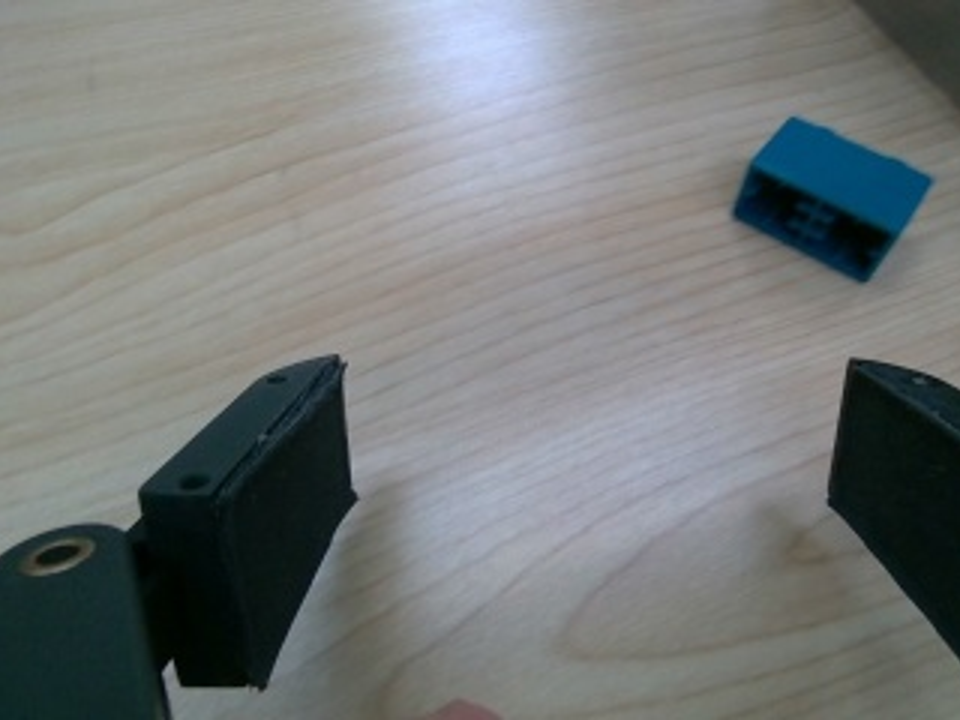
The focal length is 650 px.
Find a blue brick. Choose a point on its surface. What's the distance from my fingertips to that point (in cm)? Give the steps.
Where the fingertips would meet: pixel (589, 403), depth ≈ 11.4 cm
Blue brick: pixel (832, 196), depth ≈ 12.5 cm
Ahead = object depth - fingertip depth = 12.5 - 11.4 = 1.1 cm
Right of the fingertips ≈ 4.8 cm
Down from the fingertips ≈ -3.9 cm
Total distance = √(ahead² + right² + down²) = √(1.1² + 4.8² + (-3.9)²) = 6.3 cm
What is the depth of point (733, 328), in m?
0.128
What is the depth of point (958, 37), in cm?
14.9
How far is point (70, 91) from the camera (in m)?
0.165
